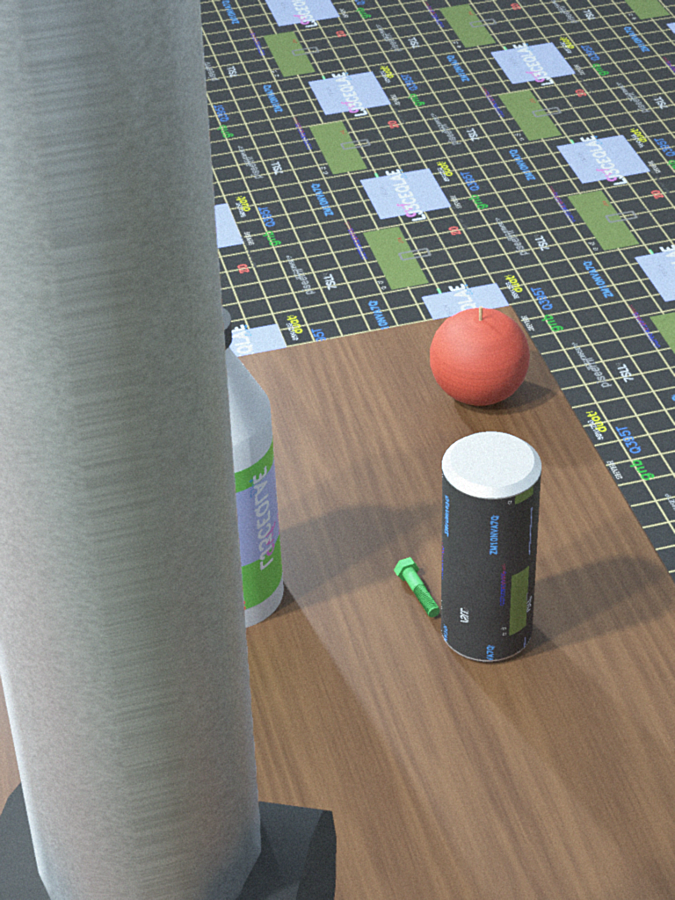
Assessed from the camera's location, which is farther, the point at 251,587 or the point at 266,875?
the point at 251,587

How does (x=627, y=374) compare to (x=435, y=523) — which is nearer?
(x=435, y=523)

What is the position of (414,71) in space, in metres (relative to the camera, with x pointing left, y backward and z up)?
(-0.129, -3.038, 0.635)

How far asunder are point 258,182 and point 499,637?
1856 mm

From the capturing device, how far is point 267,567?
3.435 ft

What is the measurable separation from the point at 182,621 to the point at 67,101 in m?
0.18

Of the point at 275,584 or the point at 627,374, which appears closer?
the point at 275,584

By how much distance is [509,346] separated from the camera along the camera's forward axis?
46.35 inches

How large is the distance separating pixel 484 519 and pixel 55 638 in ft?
1.49

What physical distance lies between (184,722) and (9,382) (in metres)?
0.14

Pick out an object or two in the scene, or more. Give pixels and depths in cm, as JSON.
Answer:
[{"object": "can", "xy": [489, 545], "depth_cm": 97.3}]

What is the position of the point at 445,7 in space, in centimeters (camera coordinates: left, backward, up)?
(-19.1, -320.9, 78.5)

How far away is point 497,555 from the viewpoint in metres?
0.98

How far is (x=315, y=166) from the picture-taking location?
2.82 meters

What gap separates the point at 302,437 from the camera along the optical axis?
119.5cm

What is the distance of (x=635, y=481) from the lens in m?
2.24

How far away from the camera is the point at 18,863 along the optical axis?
2.121ft

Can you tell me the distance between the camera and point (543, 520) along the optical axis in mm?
1126
